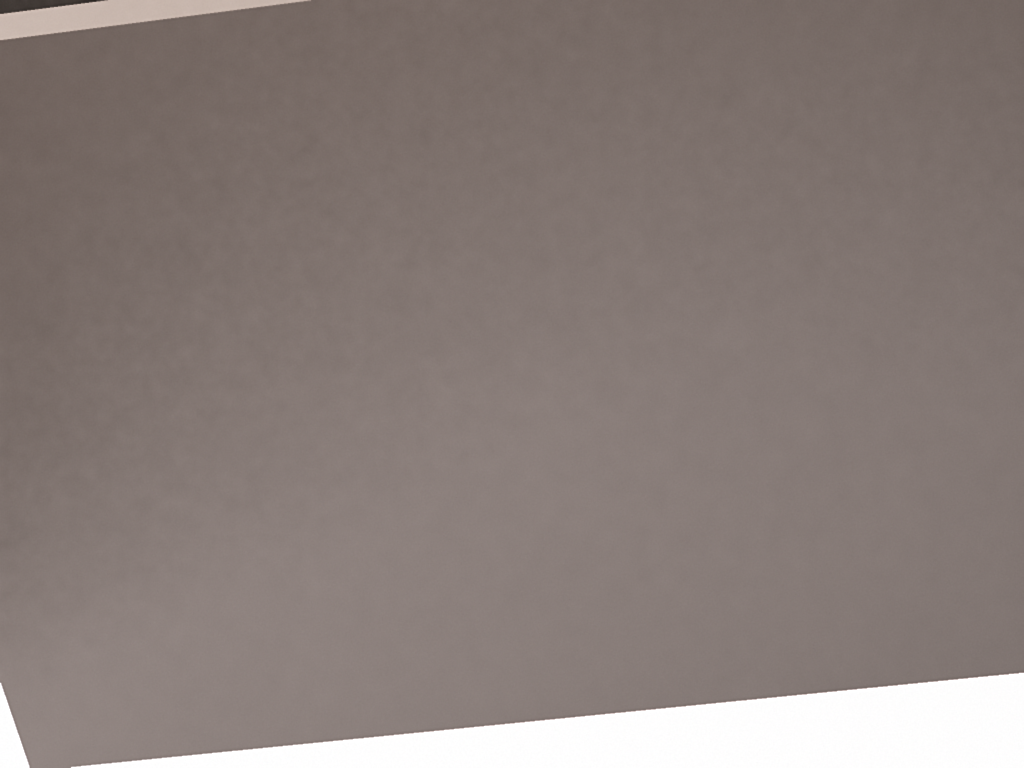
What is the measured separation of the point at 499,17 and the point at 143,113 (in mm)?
48

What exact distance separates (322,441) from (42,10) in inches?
2.77

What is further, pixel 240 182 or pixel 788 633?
pixel 788 633

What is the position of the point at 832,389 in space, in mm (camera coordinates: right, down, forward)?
(45, 1, 287)

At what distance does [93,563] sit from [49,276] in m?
0.048

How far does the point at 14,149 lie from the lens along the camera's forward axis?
0.883 ft

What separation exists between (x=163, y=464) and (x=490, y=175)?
66mm

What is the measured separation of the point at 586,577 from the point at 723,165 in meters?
0.069

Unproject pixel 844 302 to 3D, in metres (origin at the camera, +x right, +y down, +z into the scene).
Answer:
(0.045, -0.011, 0.280)

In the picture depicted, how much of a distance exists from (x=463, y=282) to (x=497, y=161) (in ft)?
0.061

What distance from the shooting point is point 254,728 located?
1.050 ft

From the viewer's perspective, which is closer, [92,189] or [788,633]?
[92,189]

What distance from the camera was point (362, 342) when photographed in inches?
11.18

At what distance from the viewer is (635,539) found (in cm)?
30.1

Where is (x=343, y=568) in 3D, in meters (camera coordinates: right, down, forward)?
(-0.025, 0.027, 0.304)

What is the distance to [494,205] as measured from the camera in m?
0.273

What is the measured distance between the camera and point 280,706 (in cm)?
31.8

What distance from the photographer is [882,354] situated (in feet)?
0.932

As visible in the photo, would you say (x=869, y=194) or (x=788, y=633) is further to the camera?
(x=788, y=633)

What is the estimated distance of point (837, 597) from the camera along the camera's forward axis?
12.04 inches

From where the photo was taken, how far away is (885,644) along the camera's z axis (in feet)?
1.018
